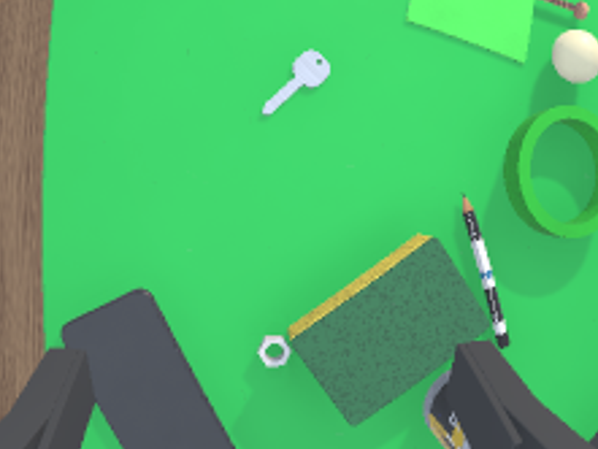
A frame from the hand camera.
How far does the camera sit from the phone at <152, 396> (centimetres)?
Answer: 35.9
Find the depth of pixel <274, 320>. (Unit: centimetres)
Answer: 37.3
Estimate depth: pixel <423, 117>. (Unit: centimetres)
Answer: 37.6
How far are the pencil at <485, 274> and the nut at <266, 344> from each other (centimetres)?
Answer: 16.1
Can you measure the sponge at <388, 328> to the phone at <152, 396> (centimetres)?
Answer: 16.6
How far apart, point to point, are pixel <169, 96> and the key at <304, 77> (centimetres)?
Answer: 9.3
Camera distance of the sponge at <388, 328> (centimetres)?
Answer: 34.2
